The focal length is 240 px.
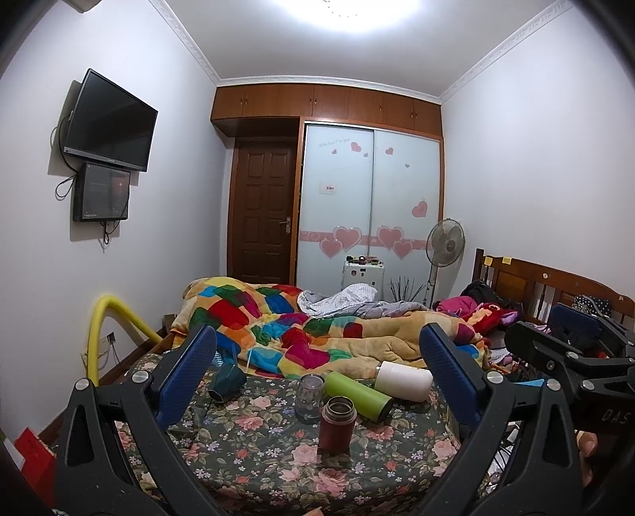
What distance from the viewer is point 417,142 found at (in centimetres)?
226.8

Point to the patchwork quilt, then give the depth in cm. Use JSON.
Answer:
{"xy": [317, 337], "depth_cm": 99.3}

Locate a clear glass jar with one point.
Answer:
(309, 397)

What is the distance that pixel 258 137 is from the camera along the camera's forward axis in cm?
284.9

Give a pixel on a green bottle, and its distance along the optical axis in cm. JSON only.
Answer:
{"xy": [359, 395], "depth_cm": 45.6}

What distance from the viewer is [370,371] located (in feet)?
2.513

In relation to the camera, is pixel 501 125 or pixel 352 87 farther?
pixel 352 87

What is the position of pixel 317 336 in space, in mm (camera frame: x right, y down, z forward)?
(-4, 347, 1007)

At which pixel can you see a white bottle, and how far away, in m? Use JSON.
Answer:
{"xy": [402, 380], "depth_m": 0.481}

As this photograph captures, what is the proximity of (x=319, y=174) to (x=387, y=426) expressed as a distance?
2.263 meters

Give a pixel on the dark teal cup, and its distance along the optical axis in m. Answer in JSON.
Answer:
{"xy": [227, 382], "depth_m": 0.469}

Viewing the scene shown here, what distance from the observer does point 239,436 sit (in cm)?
37.0

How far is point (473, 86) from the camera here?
147.6 centimetres

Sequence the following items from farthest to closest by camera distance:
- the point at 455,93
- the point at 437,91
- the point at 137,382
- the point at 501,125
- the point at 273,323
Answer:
the point at 437,91
the point at 455,93
the point at 501,125
the point at 273,323
the point at 137,382

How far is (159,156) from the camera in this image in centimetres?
144.4

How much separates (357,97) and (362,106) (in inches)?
5.02

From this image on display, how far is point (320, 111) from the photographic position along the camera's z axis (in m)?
2.209

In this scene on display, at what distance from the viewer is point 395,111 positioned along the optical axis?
221.0cm

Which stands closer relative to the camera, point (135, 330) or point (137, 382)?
point (137, 382)

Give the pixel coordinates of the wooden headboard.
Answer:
(555, 282)

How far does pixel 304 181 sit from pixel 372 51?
1.463 metres

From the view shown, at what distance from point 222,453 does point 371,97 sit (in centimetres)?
289.4

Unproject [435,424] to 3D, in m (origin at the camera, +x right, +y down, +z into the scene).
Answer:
(0.259, 0.373, 0.396)
